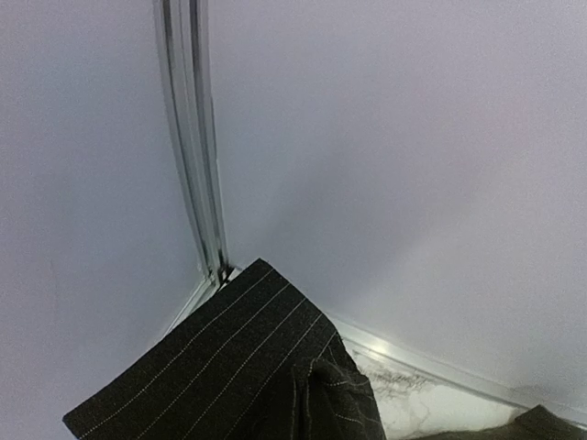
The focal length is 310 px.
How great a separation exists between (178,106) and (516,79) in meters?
0.267

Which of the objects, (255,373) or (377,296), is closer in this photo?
(255,373)

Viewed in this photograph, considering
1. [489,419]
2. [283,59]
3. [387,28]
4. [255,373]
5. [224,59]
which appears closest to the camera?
[255,373]

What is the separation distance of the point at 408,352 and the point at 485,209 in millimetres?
263

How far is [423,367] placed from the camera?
374mm

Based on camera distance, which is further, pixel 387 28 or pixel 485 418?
pixel 485 418

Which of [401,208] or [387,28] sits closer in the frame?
[387,28]

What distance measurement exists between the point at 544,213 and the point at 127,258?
37.2 centimetres

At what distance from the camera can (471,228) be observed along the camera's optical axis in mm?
221

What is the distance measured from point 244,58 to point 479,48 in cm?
16.5

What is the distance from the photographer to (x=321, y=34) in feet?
0.571

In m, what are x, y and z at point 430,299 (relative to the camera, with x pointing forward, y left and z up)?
(0.302, -0.139, -0.077)

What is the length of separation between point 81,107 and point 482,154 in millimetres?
279

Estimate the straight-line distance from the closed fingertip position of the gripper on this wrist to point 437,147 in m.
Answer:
0.173

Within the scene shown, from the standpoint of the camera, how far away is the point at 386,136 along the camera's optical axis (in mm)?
206

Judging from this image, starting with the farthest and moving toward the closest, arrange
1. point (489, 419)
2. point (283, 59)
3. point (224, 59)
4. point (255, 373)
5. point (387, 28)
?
point (489, 419)
point (224, 59)
point (283, 59)
point (387, 28)
point (255, 373)

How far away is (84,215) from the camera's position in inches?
8.31

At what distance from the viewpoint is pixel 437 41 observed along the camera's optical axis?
145 millimetres

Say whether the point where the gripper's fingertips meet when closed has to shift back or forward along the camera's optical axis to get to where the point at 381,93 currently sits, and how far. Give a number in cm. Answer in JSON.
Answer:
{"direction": "forward", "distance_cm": 9.3}

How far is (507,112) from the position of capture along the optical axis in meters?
0.151

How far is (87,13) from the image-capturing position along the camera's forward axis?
136 mm

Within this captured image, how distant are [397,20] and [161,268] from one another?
1.134 ft

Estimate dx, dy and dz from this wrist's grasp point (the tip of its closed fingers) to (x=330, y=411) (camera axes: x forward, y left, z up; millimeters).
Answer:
(-25, -7, 7)

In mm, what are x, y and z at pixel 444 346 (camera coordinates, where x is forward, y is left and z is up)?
(350, -188, -156)

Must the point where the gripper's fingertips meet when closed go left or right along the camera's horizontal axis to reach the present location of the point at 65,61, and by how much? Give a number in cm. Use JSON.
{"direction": "left", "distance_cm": 15.2}

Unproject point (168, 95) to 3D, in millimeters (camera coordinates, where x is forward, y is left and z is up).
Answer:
(245, 118, 117)

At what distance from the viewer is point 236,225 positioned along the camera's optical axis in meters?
0.377
